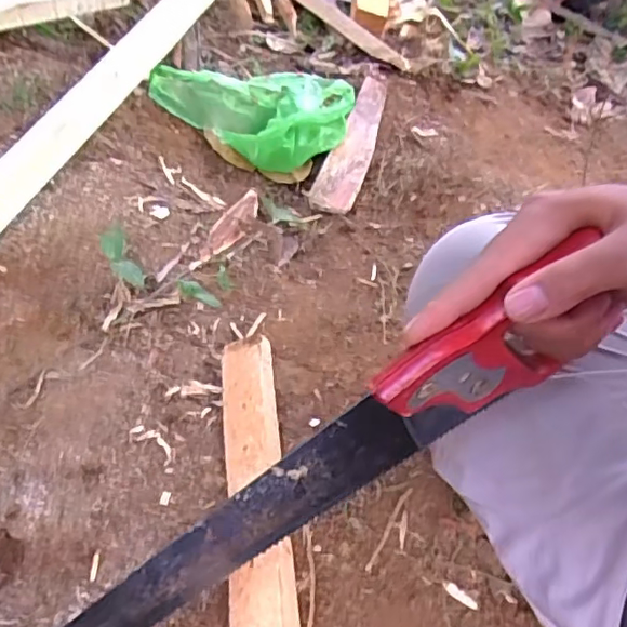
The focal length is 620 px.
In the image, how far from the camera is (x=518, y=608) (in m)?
0.486

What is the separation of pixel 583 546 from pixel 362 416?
0.200 meters

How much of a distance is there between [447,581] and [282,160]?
51.9 centimetres

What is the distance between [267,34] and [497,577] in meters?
0.829

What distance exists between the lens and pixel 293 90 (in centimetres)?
81.5

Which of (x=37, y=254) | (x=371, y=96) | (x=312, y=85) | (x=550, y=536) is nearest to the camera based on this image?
(x=550, y=536)

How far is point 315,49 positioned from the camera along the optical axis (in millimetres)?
983

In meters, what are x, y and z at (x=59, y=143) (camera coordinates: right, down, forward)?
(-0.249, -0.170, 0.640)

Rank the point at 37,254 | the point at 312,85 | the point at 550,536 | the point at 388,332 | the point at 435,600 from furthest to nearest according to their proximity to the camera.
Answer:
the point at 312,85 → the point at 388,332 → the point at 37,254 → the point at 435,600 → the point at 550,536

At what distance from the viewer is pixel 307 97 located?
81.6cm

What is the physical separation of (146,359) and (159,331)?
3.0 centimetres

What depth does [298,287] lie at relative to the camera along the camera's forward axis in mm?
671

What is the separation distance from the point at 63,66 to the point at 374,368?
1.619 feet

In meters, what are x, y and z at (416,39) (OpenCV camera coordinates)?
(0.181, -0.476, 1.064)

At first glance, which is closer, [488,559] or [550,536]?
[550,536]

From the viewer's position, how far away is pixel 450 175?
2.746 feet

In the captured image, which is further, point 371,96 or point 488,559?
point 371,96

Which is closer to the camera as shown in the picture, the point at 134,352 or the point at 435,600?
the point at 435,600

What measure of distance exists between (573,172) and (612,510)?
0.670m

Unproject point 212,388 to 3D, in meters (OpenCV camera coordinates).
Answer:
(-0.083, 0.063, 0.535)

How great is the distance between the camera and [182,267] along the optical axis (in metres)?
0.611

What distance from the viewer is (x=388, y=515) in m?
0.489

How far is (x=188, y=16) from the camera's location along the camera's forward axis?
720 millimetres
